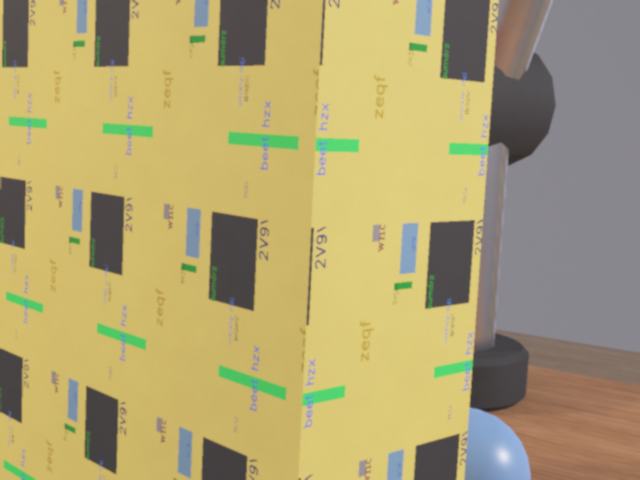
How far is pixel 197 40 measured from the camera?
22.2cm

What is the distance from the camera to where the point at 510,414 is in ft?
2.065

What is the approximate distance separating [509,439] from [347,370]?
230 millimetres

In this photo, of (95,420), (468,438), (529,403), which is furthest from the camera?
(529,403)

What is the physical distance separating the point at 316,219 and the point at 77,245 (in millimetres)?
92

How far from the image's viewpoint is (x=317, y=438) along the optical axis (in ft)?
0.676

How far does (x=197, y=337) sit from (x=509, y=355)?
44.0cm

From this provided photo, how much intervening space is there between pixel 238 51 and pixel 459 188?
59 millimetres

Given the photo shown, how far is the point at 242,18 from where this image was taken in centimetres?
21.0

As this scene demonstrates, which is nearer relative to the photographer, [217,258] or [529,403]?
[217,258]

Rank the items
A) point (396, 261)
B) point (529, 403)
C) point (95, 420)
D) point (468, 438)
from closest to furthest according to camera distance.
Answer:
1. point (396, 261)
2. point (95, 420)
3. point (468, 438)
4. point (529, 403)

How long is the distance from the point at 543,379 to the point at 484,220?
0.155m

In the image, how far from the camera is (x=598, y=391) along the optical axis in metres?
0.698

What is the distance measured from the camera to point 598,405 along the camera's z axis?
26.03 inches

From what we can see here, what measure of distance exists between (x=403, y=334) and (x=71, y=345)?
0.098 metres

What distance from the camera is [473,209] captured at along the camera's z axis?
23.2cm

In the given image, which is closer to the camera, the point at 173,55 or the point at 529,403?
the point at 173,55

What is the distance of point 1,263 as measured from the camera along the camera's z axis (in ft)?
0.974

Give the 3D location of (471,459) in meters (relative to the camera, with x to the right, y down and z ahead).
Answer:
(0.062, 0.090, 0.408)

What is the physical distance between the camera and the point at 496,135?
0.624m

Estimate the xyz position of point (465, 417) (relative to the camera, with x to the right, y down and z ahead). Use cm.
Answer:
(3.5, 4.3, 24.0)

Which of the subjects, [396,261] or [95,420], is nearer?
[396,261]

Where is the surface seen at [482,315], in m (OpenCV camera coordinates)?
(0.105, 0.049, 0.645)
